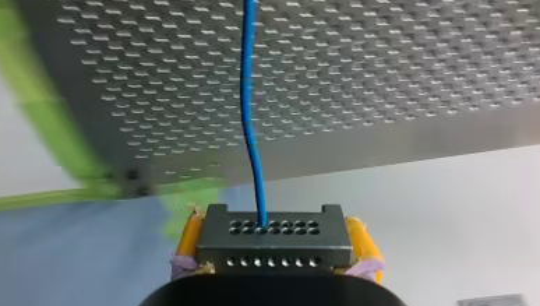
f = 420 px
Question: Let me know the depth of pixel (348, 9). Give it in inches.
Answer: 13 in

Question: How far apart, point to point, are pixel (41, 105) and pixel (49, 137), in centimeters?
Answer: 4 cm

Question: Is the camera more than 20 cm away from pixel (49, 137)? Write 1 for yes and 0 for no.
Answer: 1

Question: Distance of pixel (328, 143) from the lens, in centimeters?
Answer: 42 cm

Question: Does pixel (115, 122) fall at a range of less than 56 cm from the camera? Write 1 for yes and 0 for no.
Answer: 1

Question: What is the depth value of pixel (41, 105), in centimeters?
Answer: 39 cm

